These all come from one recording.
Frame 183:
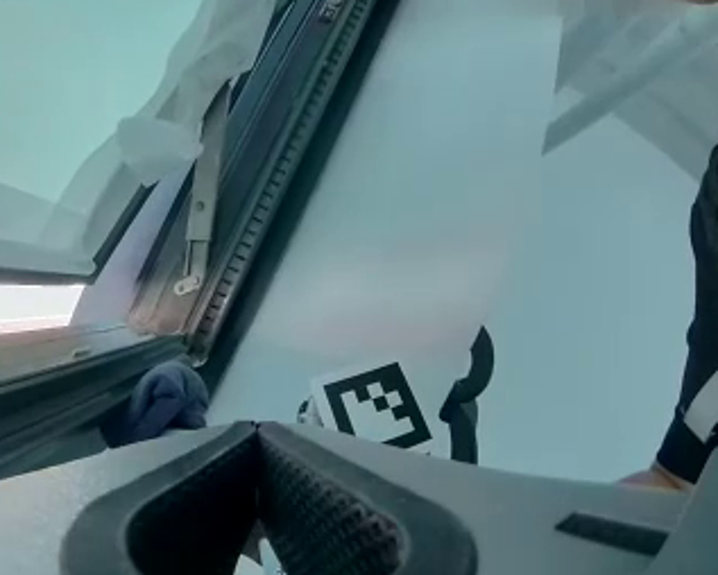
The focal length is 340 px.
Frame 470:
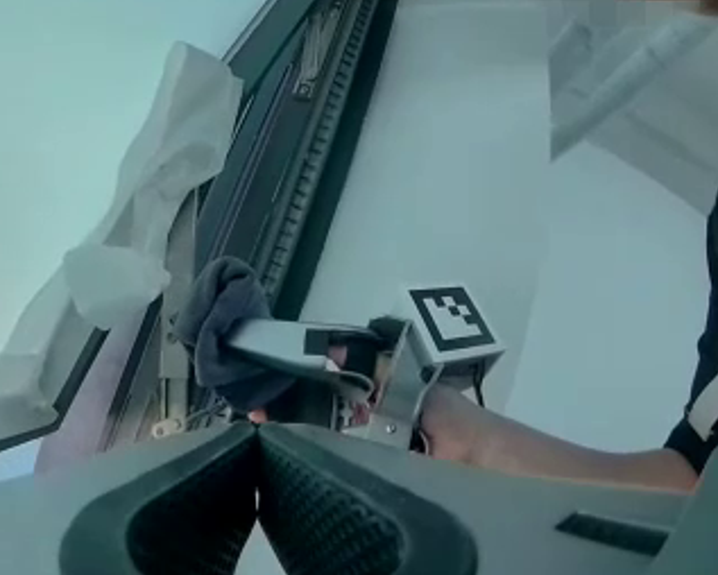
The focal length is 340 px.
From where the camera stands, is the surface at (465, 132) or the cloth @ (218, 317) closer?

The cloth @ (218, 317).

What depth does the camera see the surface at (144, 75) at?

8.5 inches.

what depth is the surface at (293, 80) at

14.2 inches.

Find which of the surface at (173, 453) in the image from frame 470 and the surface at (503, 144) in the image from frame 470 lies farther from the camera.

The surface at (503, 144) in the image from frame 470.

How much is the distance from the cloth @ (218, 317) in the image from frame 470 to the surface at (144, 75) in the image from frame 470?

8.5 inches.

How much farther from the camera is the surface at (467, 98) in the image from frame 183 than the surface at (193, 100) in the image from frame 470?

7.4 inches.

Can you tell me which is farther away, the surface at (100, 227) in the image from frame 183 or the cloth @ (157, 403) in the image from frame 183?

The surface at (100, 227) in the image from frame 183.

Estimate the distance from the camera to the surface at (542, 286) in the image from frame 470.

16.9 inches.

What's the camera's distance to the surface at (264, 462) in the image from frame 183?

3.8 inches.

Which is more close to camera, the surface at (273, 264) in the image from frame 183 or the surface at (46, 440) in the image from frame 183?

The surface at (46, 440) in the image from frame 183.

